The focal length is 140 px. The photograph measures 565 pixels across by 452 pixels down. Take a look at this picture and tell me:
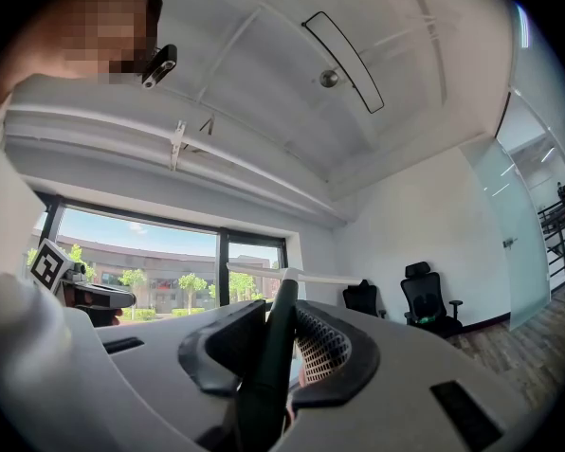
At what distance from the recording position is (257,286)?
1.711 metres

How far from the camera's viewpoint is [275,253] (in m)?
2.090

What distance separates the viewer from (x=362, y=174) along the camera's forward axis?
2.409 m

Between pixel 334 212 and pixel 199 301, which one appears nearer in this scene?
pixel 199 301

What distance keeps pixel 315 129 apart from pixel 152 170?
2229 millimetres

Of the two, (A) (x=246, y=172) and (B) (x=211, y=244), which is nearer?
(A) (x=246, y=172)

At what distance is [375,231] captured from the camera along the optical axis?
2.073m

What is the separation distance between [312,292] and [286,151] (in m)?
2.249

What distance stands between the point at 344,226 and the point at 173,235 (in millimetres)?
2575

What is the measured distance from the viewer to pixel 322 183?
114.41 inches

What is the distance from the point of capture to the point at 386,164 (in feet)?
6.841

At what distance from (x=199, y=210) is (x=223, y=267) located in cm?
61.5

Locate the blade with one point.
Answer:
(307, 276)

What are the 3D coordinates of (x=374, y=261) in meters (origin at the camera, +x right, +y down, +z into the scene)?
(1.453, 0.545, 1.998)

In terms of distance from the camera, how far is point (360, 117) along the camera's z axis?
1.761 m

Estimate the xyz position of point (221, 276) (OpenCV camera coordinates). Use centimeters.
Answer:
(-61.2, 50.2, 132.7)

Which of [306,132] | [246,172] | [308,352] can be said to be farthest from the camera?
[306,132]

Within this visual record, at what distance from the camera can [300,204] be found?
1652 mm
